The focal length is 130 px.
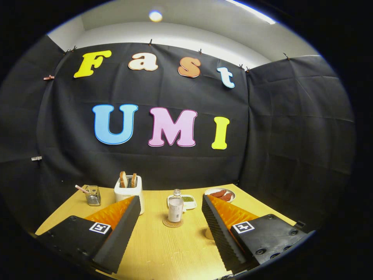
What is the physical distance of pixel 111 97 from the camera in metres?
0.721

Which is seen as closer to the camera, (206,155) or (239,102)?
(206,155)

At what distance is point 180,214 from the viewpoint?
0.433 metres

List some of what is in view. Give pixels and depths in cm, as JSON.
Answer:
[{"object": "coaster", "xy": [172, 224], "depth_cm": 42.5}, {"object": "small dish", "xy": [189, 204], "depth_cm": 60.6}, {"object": "toaster", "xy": [129, 192], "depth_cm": 43.9}, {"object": "plate", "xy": [220, 194], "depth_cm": 71.9}]

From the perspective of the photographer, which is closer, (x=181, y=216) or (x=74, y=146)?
(x=181, y=216)

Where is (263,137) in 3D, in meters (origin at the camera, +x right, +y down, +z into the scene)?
(0.739, -0.035, 1.066)

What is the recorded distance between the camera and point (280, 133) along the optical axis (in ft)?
2.937

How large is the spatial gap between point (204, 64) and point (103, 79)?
89.2cm

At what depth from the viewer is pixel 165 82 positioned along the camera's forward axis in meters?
0.871

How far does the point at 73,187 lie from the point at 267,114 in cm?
180.4

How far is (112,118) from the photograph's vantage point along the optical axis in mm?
731

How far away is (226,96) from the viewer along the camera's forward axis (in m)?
1.081

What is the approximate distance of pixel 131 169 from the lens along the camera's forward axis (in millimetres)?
785

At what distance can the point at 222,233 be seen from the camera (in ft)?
0.212

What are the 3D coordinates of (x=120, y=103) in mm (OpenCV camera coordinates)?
(-440, -297, 750)

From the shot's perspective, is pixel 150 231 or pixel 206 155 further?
pixel 206 155

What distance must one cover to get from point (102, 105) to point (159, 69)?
0.533 meters

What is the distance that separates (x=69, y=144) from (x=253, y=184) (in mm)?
1619
